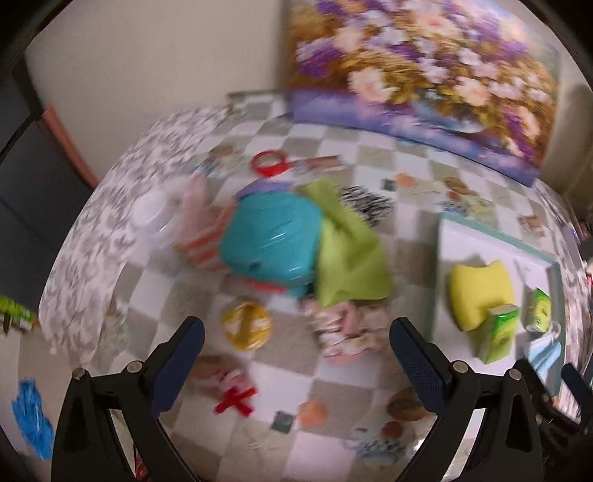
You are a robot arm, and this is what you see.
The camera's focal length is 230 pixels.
What's the depth to the point at (214, 358)? Use inches. Round it.
Approximately 9 in

Depth to the point at (234, 379), please. Use inches. Round it.
Approximately 8 in

Tell me: the point at (386, 131) or the point at (176, 275), which is nearer the camera?
The point at (176, 275)

